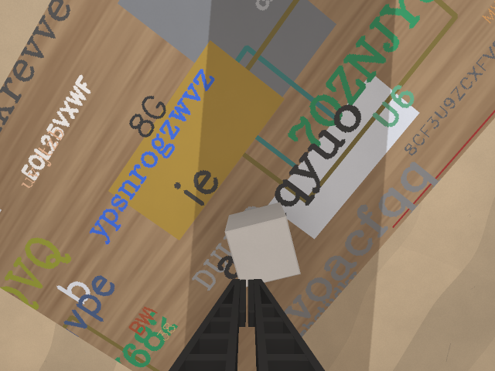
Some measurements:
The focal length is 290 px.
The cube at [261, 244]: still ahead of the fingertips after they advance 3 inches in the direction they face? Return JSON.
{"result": false}

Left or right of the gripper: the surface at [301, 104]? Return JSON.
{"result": "right"}

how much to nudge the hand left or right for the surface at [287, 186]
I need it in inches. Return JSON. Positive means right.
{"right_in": 1.0}

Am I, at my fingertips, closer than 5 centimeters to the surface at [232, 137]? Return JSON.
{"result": false}

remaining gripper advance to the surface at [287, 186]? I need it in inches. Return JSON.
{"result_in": 3.0}

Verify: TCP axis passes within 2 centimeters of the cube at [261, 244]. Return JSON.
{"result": true}

